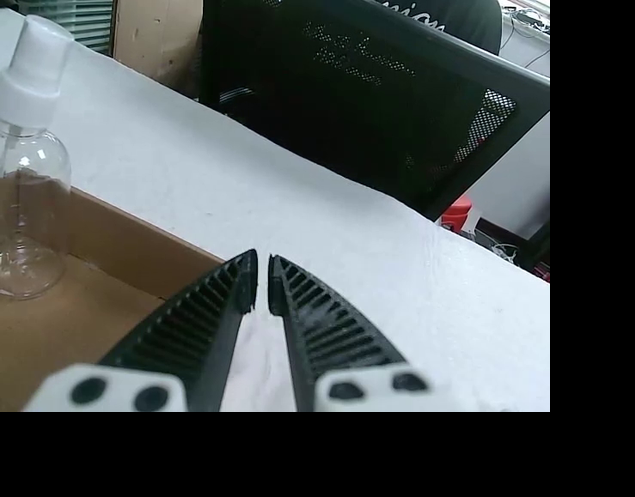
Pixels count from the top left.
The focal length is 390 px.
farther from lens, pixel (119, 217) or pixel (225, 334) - pixel (119, 217)
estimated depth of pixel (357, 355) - 3.3 inches
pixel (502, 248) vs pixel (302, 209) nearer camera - pixel (302, 209)
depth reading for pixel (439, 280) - 13.6 inches
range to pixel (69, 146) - 12.7 inches
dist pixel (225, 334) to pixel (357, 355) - 1.4 inches
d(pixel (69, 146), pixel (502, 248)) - 54.8 inches
